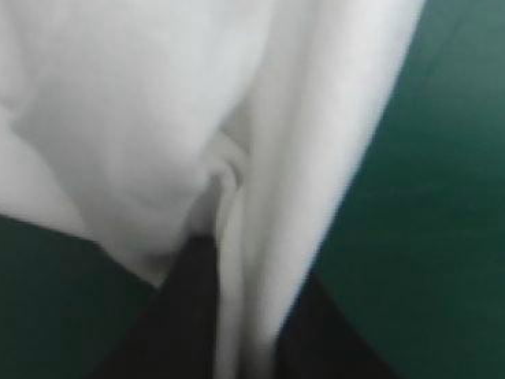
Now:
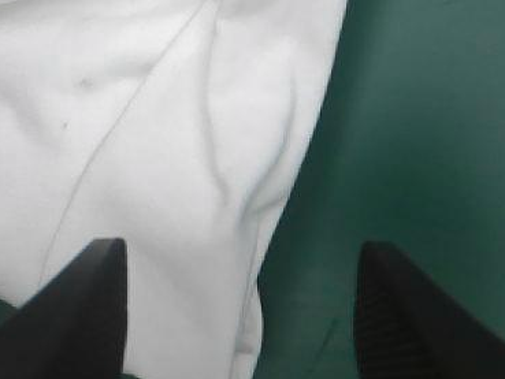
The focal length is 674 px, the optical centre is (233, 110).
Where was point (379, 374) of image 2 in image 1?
on the gripper
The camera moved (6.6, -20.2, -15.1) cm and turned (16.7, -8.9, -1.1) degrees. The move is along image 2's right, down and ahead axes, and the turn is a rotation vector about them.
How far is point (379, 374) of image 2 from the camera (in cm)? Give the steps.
In image 1: it moves with the camera, so can't triangulate
Estimated depth ≈ 10.5 cm
